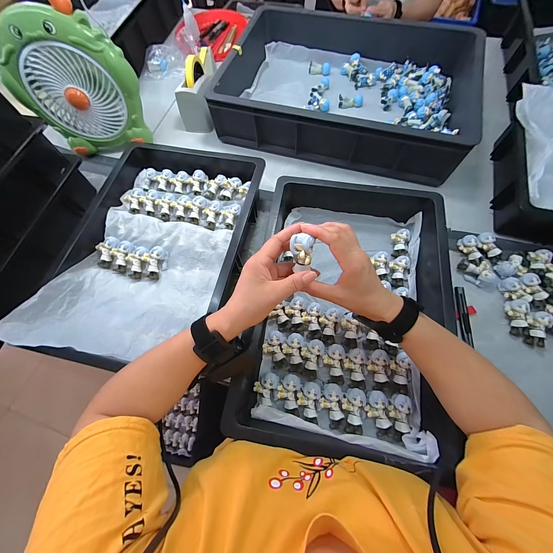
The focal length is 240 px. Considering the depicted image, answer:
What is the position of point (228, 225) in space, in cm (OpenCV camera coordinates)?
(-9.8, -10.5, 48.9)

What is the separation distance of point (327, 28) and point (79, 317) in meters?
0.98

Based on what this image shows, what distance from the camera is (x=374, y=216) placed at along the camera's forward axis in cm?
53.5

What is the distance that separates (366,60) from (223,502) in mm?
1024

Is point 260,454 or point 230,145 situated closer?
point 260,454

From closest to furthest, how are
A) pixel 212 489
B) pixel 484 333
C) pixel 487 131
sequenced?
1. pixel 212 489
2. pixel 484 333
3. pixel 487 131

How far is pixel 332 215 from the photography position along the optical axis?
532 mm

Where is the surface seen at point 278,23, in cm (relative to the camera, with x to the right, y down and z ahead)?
(0.5, -75.1, 70.5)

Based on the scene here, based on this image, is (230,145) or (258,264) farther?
(230,145)

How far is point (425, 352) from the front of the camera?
296mm

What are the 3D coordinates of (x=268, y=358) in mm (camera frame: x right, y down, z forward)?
(-14, 147, 425)

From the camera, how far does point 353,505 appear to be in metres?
0.22

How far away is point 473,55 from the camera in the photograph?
22.02 inches

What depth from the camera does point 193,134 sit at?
681 millimetres

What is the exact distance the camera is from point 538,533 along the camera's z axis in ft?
0.58

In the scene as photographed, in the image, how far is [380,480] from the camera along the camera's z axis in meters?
0.25

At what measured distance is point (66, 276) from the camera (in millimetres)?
436

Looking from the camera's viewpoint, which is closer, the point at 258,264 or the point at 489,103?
the point at 258,264

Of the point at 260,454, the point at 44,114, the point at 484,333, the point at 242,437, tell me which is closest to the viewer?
the point at 260,454

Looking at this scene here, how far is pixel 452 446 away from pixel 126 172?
2.639 feet

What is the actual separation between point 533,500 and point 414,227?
420 mm

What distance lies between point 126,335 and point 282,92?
76.0 cm

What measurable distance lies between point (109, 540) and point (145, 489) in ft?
0.16
